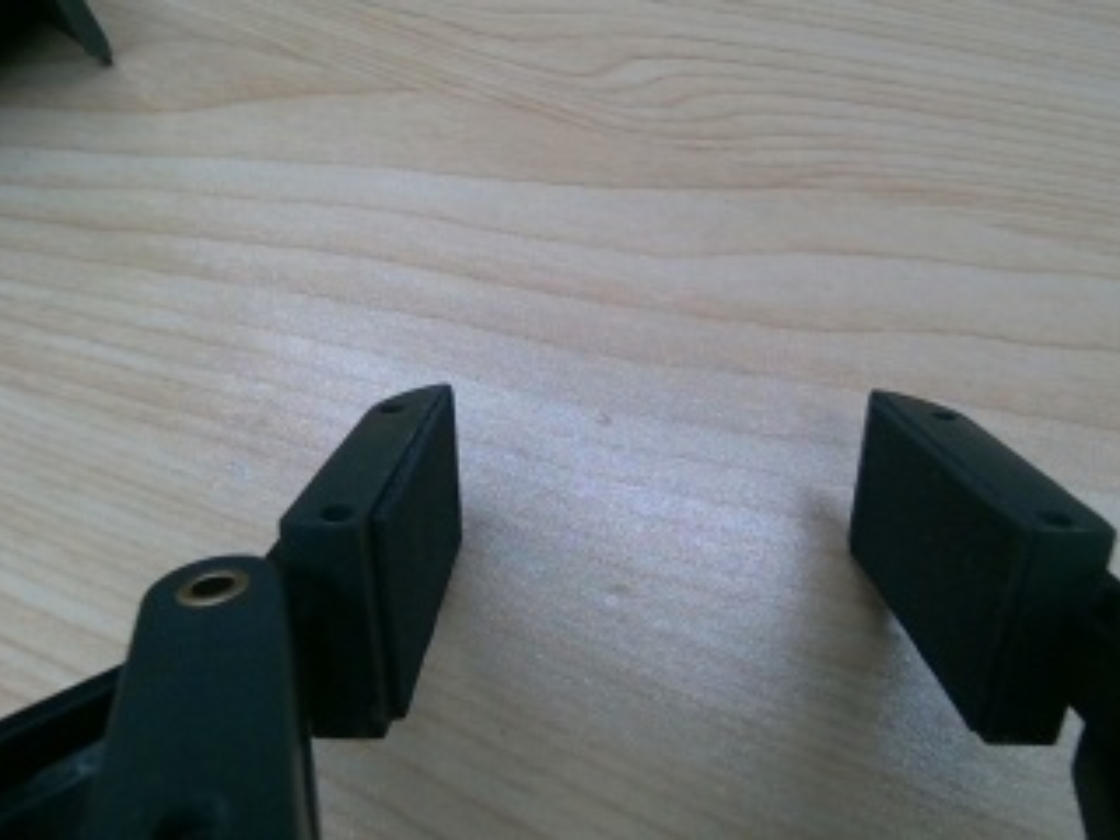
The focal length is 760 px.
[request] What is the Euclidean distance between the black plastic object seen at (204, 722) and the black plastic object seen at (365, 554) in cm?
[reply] The black plastic object seen at (365, 554) lies at a distance from the black plastic object seen at (204, 722) of about 2.1 cm.
